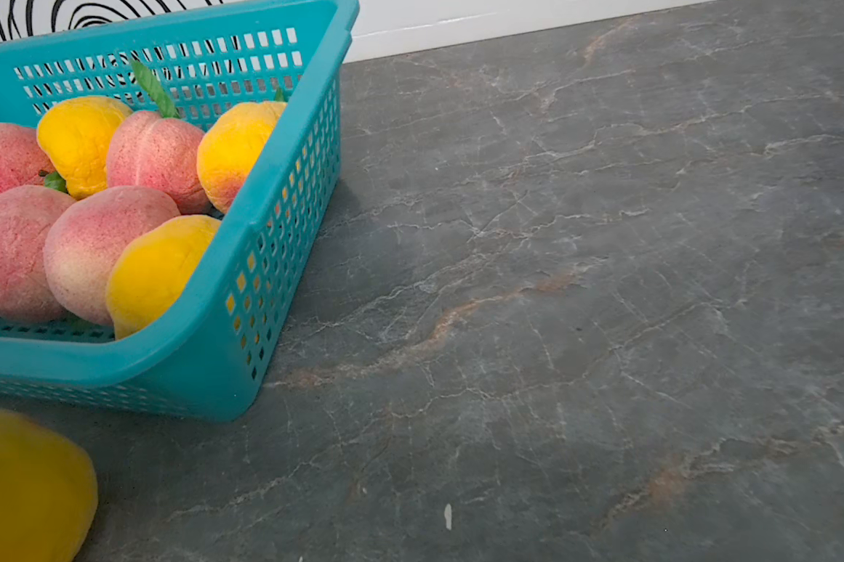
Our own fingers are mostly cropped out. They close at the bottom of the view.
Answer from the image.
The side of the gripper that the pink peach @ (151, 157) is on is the left.
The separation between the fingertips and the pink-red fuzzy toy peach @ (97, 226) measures 0.23 metres.
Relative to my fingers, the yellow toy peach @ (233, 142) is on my left.
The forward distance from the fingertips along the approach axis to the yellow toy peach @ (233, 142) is 0.22 metres.
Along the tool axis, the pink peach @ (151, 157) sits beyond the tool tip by 0.24 metres.
